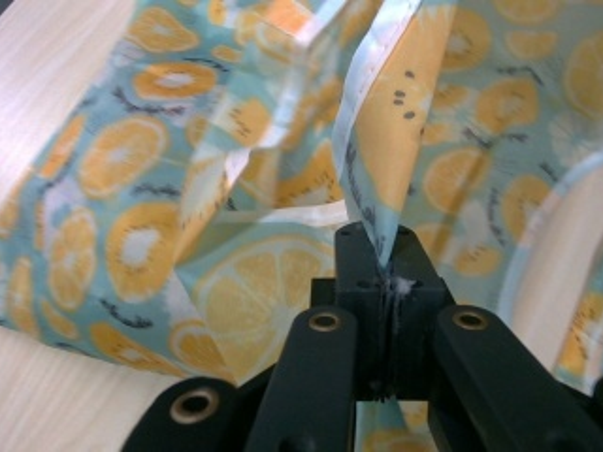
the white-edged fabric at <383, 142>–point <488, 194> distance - 18.3 cm
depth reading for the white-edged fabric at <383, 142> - 9.5 cm
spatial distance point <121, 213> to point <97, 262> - 3.1 cm
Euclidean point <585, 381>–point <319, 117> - 21.6 cm
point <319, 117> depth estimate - 26.4 cm
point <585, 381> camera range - 20.5 cm
